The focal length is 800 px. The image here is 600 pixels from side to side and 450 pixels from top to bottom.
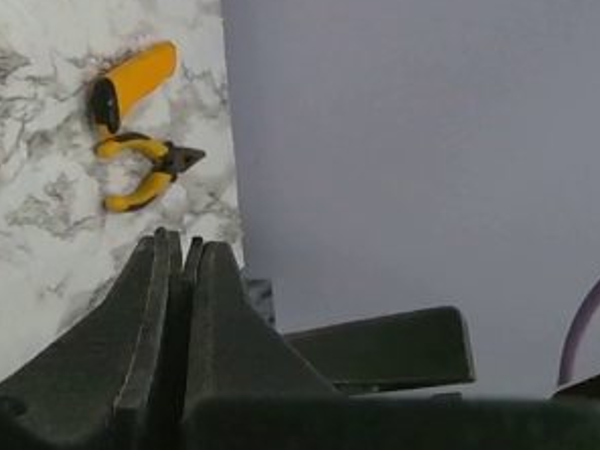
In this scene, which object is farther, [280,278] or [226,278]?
[280,278]

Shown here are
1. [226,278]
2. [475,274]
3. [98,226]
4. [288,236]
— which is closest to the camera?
[226,278]

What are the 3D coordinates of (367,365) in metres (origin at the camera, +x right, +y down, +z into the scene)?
(0.019, 0.040, 0.232)

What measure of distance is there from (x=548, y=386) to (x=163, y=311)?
0.701 m

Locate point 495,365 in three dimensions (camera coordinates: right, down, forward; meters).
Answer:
(0.178, 0.128, 0.762)

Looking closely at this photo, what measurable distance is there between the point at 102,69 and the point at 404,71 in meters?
0.296

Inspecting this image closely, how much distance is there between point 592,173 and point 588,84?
0.076m

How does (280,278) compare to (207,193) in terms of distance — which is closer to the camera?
(207,193)

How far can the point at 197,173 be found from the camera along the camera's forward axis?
69.8 centimetres

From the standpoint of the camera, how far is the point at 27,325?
0.483m

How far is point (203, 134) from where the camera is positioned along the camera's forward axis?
2.319ft

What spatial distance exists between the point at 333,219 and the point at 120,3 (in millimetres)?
309

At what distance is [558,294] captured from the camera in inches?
28.75

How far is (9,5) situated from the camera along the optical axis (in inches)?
18.09

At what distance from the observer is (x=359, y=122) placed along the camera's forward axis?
0.752 m

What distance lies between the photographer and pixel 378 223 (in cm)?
76.8

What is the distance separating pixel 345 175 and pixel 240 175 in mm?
109

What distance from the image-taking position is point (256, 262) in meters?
0.817

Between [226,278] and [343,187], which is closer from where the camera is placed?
[226,278]

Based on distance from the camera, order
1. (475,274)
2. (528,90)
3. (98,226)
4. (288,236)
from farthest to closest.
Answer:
1. (288,236)
2. (475,274)
3. (528,90)
4. (98,226)

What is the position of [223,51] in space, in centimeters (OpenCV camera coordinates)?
(-7.6, -17.3, 77.8)

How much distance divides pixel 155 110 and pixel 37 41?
152 millimetres

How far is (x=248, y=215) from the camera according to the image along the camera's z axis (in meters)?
0.808
